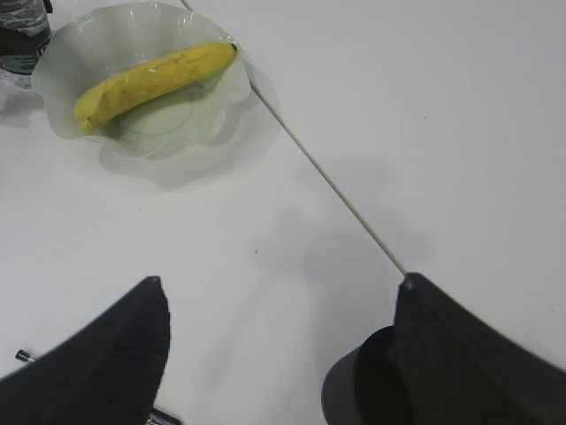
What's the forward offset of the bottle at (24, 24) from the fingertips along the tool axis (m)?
0.351 meters in the pointing direction.
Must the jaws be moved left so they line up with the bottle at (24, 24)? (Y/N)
Y
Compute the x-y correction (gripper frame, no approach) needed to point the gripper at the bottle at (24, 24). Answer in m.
Move 0.236 meters to the left and 0.050 meters up.
